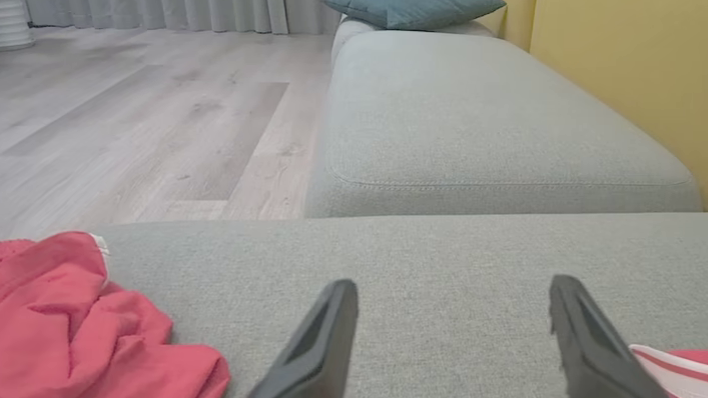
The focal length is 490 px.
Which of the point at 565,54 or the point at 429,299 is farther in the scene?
the point at 565,54

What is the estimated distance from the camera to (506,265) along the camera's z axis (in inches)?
14.42

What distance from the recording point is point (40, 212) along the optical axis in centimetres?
131.4

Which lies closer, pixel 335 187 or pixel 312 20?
pixel 335 187

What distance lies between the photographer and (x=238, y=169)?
1.537 meters

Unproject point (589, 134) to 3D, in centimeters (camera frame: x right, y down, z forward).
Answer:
(35.7, -10.2, 70.9)

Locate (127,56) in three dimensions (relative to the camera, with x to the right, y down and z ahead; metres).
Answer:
(-1.171, -0.744, 2.917)

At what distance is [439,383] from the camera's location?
0.262m

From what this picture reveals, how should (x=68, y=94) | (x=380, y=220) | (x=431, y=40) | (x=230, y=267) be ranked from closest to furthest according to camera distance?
1. (x=230, y=267)
2. (x=380, y=220)
3. (x=431, y=40)
4. (x=68, y=94)

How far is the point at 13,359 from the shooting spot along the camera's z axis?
25.1 cm

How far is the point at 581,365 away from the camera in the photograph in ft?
0.244

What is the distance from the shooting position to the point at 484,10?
5.664ft

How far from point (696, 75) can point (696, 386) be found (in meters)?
0.692

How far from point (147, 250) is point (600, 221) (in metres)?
0.403

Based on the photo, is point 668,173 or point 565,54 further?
point 565,54

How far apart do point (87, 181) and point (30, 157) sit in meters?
0.289

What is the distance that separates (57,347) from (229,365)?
0.273ft

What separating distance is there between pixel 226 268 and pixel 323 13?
3547mm

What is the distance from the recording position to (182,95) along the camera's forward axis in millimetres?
2226

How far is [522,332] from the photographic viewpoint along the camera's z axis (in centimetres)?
29.1

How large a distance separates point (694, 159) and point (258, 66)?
7.779 ft

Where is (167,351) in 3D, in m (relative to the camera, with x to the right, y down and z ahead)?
(-0.101, 0.084, 0.283)

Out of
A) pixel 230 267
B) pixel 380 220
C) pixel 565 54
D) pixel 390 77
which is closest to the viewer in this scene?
pixel 230 267
